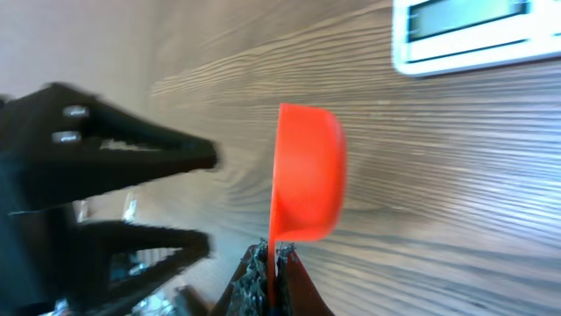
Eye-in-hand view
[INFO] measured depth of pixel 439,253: 0.179m
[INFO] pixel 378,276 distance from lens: 0.209m
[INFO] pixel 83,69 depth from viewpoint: 0.647m
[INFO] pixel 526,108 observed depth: 0.154m
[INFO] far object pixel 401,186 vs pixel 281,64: pixel 281,64
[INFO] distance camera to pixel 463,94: 0.179m
